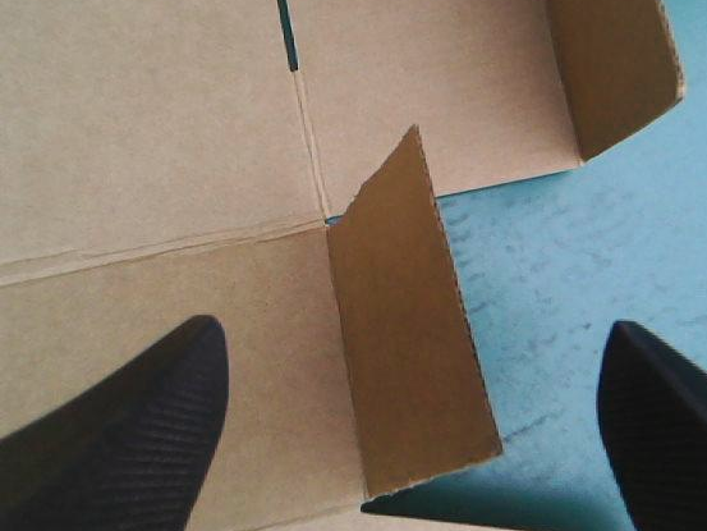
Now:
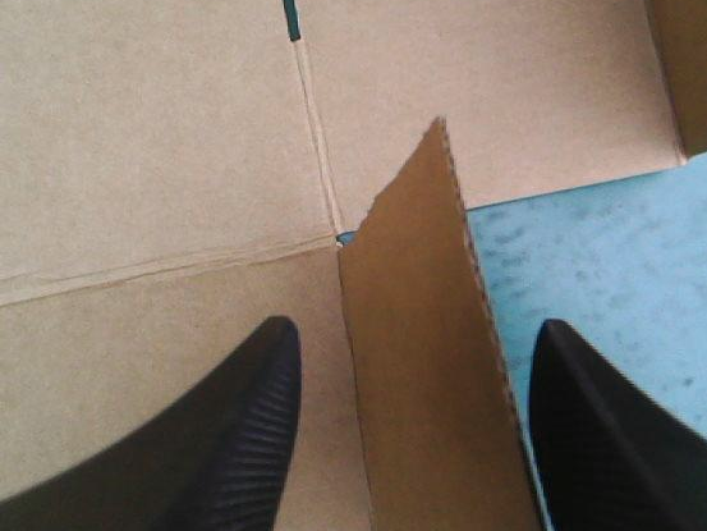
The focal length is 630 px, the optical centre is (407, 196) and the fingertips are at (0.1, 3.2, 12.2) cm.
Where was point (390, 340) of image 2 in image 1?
[372, 296]
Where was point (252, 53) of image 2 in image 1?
[260, 79]
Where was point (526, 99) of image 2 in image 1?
[469, 117]
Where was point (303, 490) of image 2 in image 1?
[302, 408]
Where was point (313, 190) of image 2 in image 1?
[308, 184]
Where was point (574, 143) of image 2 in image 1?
[504, 150]
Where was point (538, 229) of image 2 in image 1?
[479, 214]
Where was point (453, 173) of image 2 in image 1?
[426, 170]
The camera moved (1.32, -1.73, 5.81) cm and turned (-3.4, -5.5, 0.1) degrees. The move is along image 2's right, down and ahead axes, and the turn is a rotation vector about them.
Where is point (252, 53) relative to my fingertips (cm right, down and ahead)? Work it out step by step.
Match in image 1: (260, 79)
Lens distortion: small
Without the rotation = (260, 79) rotated by (3.4, 5.5, -0.1) degrees = (321, 42)
Parallax in x = 321 - 252 = 69 px
Pixels from centre = 321 - 407 = -86 px
Depth = (focal length * move right - pixels from centre * move ahead) / parallax = (630 * 1.32 - (-86) * 5.81) / 69 = (831.6 - (-499.66)) / 69 = 1331.26 / 69 = 19.3 cm
Right of the camera = (x - centre x) * depth / focal length = (252 - 407) * 19.3 / 630 = -4.7 cm
Down from the camera = (y - centre y) * depth / focal length = (53 - 196) * 19.3 / 630 = -4.4 cm
Offset = (right, down, depth) - fingertips = (-4.7, -4.4, 19.3) - (0.1, 3.2, 12.2) = (-4.8, -7.6, 7.1) cm
Between the fingers? no
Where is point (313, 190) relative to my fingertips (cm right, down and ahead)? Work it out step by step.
Match in image 1: (308, 184)
Lens distortion: small
Without the rotation = (308, 184) rotated by (3.4, 5.5, -0.1) degrees = (369, 147)
Parallax in x = 369 - 313 = 56 px
Pixels from centre = 369 - 407 = -38 px
Depth = (focal length * move right - pixels from centre * move ahead) / parallax = (630 * 1.32 - (-38) * 5.81) / 56 = (831.6 - (-220.78)) / 56 = 1052.38 / 56 = 18.8 cm
Right of the camera = (x - centre x) * depth / focal length = (313 - 407) * 18.8 / 630 = -2.8 cm
Down from the camera = (y - centre y) * depth / focal length = (190 - 196) * 18.8 / 630 = -0.2 cm
Offset = (right, down, depth) - fingertips = (-2.8, -0.2, 18.8) - (0.1, 3.2, 12.2) = (-2.9, -3.4, 6.6) cm
Between the fingers? no
